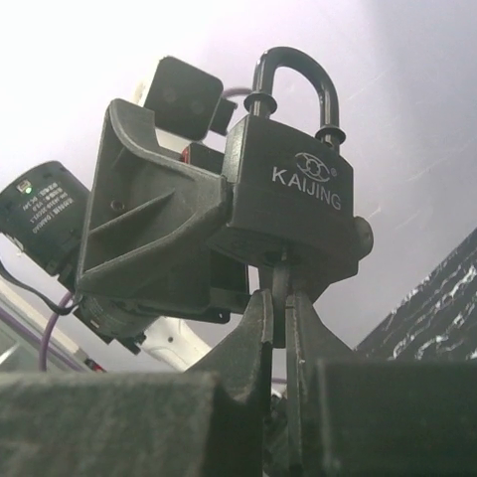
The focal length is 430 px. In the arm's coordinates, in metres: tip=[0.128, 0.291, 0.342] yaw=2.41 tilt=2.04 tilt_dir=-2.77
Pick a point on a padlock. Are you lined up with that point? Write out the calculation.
Padlock: at (286, 171)
Going straight down, the gripper lands at: (266, 294)
Offset right in the picture ≈ 0.033 m
Offset up in the picture ≈ 0.008 m
Picture right, in the arm's axes = (cos(yaw), sin(yaw)) = (cos(2.41), sin(2.41)) = (-0.744, 0.668)
Picture up, in the arm's axes = (-sin(yaw), cos(yaw)) = (-0.668, -0.744)
Move = offset right × picture right + offset up × picture up = 0.033 × (-0.744, 0.668) + 0.008 × (-0.668, -0.744) = (-0.030, 0.016) m
Goal = tip + move = (0.128, 0.291) + (-0.030, 0.016) = (0.098, 0.307) m
Distance to move = √((-0.030)² + 0.016²) = 0.034 m
Lined up (within 0.02 m)? 0.034 ≥ 0.02, so no
